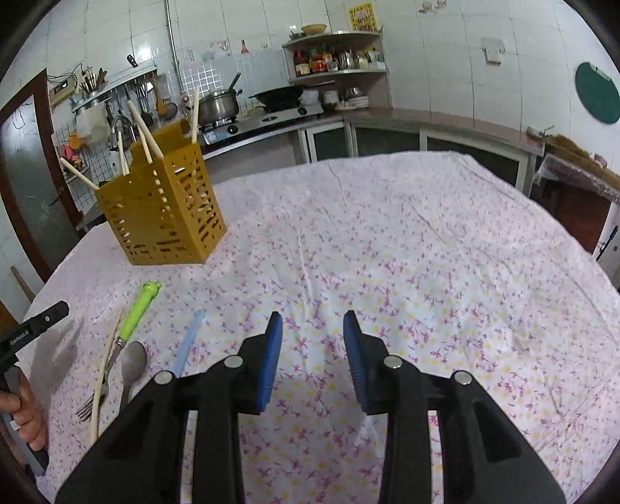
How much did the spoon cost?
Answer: Can't tell from the photo.
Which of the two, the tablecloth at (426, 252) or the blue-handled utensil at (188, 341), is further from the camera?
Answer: I think the tablecloth.
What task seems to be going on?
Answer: Probably sorting utensils into a holder.
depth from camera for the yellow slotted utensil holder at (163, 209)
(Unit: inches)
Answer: It's about 9.0 in away.
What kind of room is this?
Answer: A kitchen with tiled walls.
